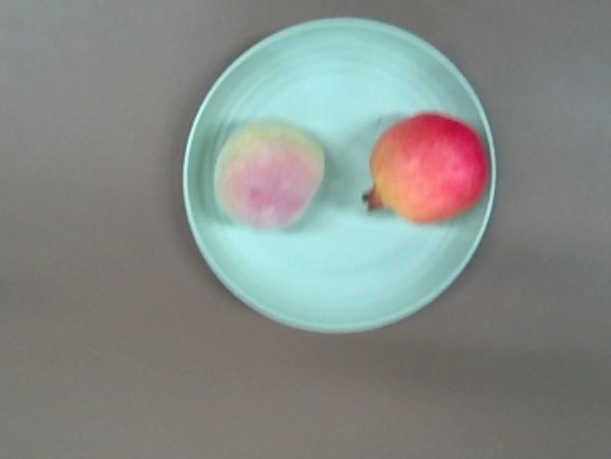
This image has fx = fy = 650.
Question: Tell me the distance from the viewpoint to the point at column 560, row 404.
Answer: About 21.0 inches.

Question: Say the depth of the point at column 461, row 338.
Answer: About 20.5 inches.

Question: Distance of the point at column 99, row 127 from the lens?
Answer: About 19.0 inches.

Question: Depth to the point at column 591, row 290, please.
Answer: About 20.3 inches.

